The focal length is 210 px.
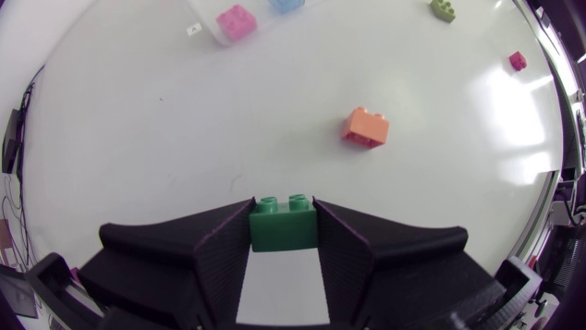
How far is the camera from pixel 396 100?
0.18 metres

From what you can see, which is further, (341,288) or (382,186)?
(382,186)

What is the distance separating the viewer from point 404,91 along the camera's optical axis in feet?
0.60

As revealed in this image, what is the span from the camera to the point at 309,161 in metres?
0.18

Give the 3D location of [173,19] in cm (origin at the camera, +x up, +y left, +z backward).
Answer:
(18.9, 15.7, -19.3)

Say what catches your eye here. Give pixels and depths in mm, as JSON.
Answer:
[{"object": "table", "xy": [172, 137], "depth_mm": 182}, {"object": "green brick", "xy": [284, 227], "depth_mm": 91}]

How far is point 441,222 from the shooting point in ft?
0.57

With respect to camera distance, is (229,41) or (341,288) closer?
(341,288)

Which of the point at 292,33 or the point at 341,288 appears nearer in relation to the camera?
the point at 341,288

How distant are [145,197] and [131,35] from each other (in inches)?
9.34

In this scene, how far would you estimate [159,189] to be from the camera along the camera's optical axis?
0.18 m

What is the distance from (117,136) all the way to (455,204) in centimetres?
39.2

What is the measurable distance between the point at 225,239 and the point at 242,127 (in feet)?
0.45

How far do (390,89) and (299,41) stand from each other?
10.6 centimetres

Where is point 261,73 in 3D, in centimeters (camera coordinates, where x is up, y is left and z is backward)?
(8.8, 3.0, -18.6)

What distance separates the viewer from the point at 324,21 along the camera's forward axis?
0.19 meters

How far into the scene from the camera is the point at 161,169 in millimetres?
180

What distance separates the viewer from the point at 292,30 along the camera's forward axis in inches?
7.47
